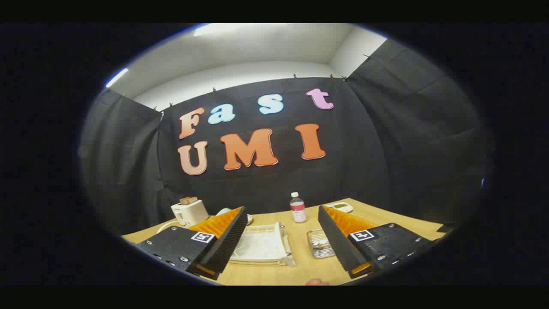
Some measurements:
Q: What's the range from the camera to the white toaster near [188, 211] (centimetres)? A rough figure will do. Number only.
A: 55
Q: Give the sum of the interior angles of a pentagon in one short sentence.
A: The interior angles of a pentagon add up to 540 degrees.
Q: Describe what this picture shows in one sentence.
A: A fisheye view shows a two-jaw gripper over a wooden table with a bottle and other items on it, in front of black curtains with colorful letters spelling "Fast UMI".
Q: How far into the scene is the point near [259, 245], counting from the camera (centimetres)? A rough figure will do. Number only.
A: 39
Q: i need the depth for the point at [194, 174]
I need it in centimetres. A rough figure will do. Number only.
A: 85
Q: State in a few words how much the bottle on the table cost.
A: Can't tell from the photo.
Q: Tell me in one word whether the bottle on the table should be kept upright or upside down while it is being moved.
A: Upright
Q: Work out how far the point at [197, 212] is from the camera's viewpoint. I need it in centimetres. A rough figure will do. Number only.
A: 62
